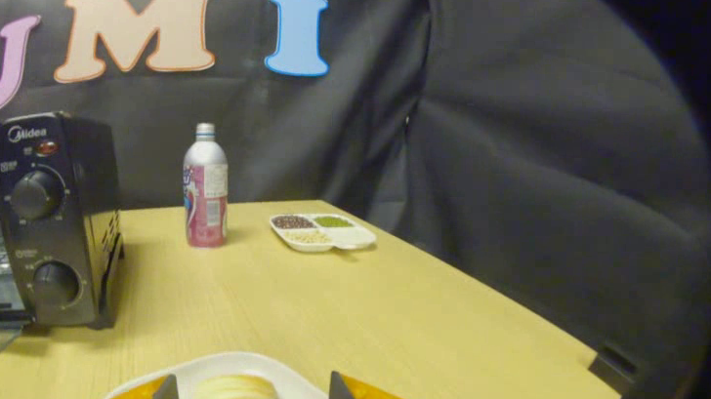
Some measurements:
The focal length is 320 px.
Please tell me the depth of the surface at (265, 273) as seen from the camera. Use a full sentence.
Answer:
The distance from the camera to the surface at (265, 273) is 14.6 inches.
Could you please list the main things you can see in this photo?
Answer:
I can see a toaster oven, a bottle, a divided dish, a white plate with pale yellow food, a table, a dark backdrop with large letters, and parts of a gripper.
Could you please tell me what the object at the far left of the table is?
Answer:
It is a black toaster oven with two round knobs.
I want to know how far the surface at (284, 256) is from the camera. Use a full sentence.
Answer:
The surface at (284, 256) is at a depth of 17.2 inches.
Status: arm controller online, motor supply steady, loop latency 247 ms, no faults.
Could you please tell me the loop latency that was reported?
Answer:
247 ms
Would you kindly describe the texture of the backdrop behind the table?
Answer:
The backdrop is a dark material with visible creases and folds.
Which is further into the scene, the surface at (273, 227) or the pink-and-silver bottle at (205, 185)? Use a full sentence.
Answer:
As for the surface at (273, 227) and the pink-and-silver bottle at (205, 185), the farther away is the surface at (273, 227).
